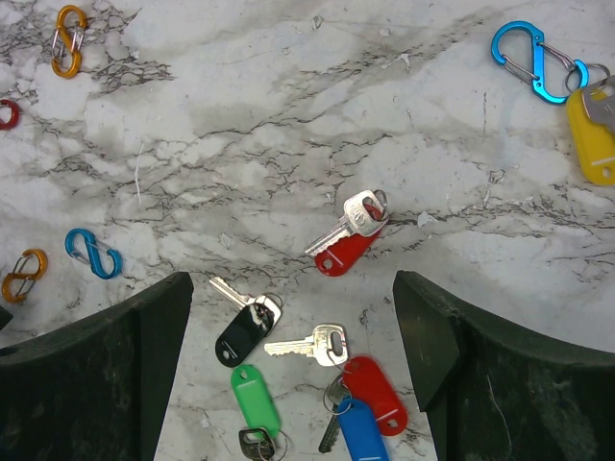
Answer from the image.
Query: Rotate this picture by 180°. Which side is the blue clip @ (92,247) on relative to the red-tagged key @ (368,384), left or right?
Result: right
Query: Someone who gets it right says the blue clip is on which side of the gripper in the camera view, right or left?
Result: left
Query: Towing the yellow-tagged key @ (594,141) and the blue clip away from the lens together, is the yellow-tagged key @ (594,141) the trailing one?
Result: yes
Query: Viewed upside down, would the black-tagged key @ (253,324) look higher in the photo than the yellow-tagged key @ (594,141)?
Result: yes
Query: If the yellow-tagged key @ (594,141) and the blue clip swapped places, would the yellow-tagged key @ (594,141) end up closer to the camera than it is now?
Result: no
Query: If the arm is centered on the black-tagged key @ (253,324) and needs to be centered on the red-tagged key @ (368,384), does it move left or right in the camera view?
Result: right
